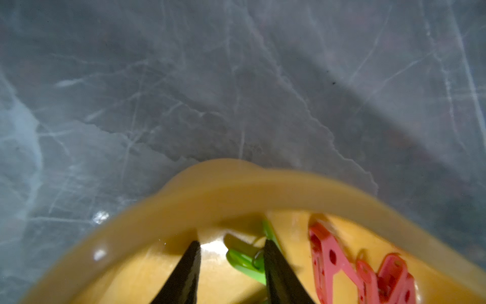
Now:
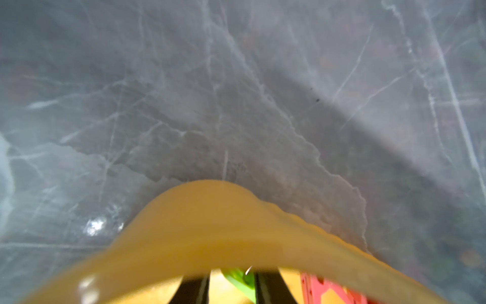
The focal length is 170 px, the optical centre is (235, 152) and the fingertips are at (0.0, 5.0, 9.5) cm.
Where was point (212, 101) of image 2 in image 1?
[230, 82]
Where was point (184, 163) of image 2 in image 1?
[202, 144]
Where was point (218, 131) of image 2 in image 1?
[236, 112]
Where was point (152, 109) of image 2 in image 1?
[173, 90]
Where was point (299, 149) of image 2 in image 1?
[314, 132]
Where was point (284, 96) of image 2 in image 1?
[301, 78]
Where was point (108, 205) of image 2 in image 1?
[130, 183]
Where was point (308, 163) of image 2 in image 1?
[323, 146]
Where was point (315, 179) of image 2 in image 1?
[328, 163]
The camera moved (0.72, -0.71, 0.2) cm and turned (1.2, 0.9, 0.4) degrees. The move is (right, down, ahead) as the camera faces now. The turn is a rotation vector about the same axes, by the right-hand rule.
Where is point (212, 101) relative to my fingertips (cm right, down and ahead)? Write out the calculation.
Match in image 1: (230, 82)
Lens distortion: small
Without the rotation = (230, 82) rotated by (-1.2, -0.9, -0.4) degrees = (227, 86)
Shift in x = 227 - 212 = 15 px
Pixels from centre = 227 - 235 = -8 px
Depth = (focal length · move right - pixels from centre · move ahead) / shift = (170 · 0.72 - (-8) · 0.2) / 15 = (122.4 - (-1.6)) / 15 = 124 / 15 = 8.3 cm
Right of the camera ≈ -1.1 cm
Down from the camera ≈ -2.3 cm
Offset = (right, down, depth) - fingertips = (-1.1, -2.3, 8.3) - (0.0, 5.0, 9.5) = (-1.1, -7.3, -1.2) cm
Is that point where the fingertips would close? no
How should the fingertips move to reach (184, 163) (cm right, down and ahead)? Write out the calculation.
Match in image 1: (202, 144)
Lens distortion: small
Without the rotation = (202, 144) rotated by (-1.2, -0.9, -0.4) degrees = (199, 148)
Shift in x = 199 - 184 = 15 px
Pixels from centre = 199 - 235 = -36 px
Depth = (focal length · move right - pixels from centre · move ahead) / shift = (170 · 0.72 - (-36) · 0.2) / 15 = (122.4 - (-7.2)) / 15 = 129.6 / 15 = 8.6 cm
Right of the camera = (x - centre x) · depth / focal length = (184 - 235) · 8.6 / 170 = -2.6 cm
Down from the camera = (y - centre y) · depth / focal length = (163 - 152) · 8.6 / 170 = 0.6 cm
Offset = (right, down, depth) - fingertips = (-2.6, 0.6, 8.6) - (0.0, 5.0, 9.5) = (-2.6, -4.4, -0.9) cm
Is that point where the fingertips would close? no
